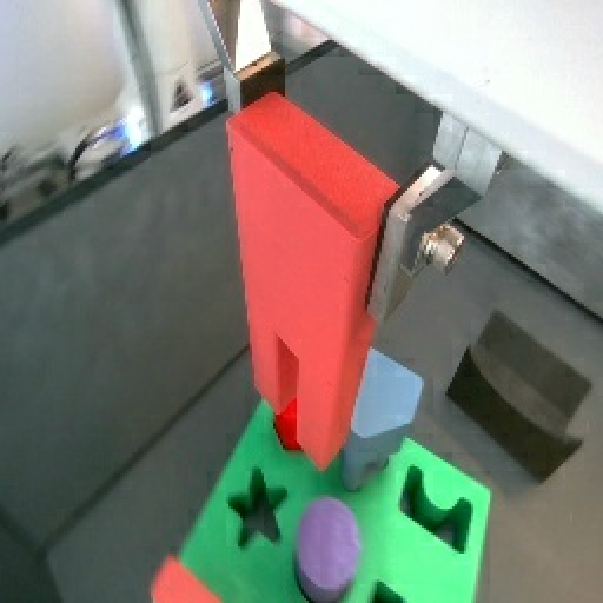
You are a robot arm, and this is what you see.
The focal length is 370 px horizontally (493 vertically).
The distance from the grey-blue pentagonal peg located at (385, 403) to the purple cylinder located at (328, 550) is 9.3 centimeters.
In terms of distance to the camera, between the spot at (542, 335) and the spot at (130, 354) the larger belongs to the spot at (542, 335).
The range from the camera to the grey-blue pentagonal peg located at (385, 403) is 28.1 centimeters.
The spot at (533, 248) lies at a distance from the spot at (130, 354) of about 56.4 centimeters.
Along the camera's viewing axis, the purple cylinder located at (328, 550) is 27.7 centimeters out.
